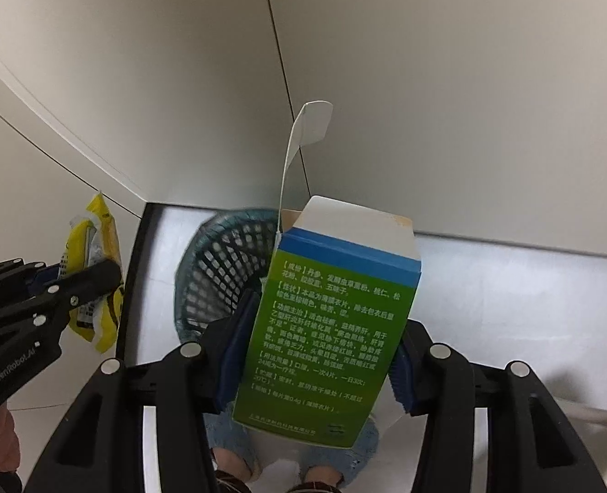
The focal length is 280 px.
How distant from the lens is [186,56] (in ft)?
0.612

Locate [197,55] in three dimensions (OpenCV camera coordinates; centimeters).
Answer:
(-9.3, -15.8, 18.5)

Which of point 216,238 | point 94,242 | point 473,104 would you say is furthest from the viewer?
point 216,238

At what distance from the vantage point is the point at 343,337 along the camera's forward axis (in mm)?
80

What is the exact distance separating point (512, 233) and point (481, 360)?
32.4 centimetres

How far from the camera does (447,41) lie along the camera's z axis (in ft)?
0.442

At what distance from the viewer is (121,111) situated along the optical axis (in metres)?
0.268

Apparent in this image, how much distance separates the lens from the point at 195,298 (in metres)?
0.427

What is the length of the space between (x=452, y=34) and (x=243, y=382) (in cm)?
22.3

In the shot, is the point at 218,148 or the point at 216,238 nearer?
the point at 218,148

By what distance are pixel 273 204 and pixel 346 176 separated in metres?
0.181

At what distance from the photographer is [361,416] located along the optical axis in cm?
7.9

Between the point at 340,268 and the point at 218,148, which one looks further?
the point at 218,148

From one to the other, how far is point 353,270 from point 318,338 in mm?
23

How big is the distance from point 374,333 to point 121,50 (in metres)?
0.294

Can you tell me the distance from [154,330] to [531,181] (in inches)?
33.32

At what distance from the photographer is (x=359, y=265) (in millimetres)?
78

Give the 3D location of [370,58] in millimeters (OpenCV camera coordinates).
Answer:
(48, -138, 171)

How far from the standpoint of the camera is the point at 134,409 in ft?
0.203

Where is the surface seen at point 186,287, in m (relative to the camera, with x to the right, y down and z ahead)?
(-0.181, 0.066, 0.411)

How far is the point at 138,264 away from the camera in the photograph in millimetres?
705

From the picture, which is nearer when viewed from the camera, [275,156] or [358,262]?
[358,262]

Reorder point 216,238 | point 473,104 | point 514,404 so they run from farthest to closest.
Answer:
point 216,238
point 473,104
point 514,404
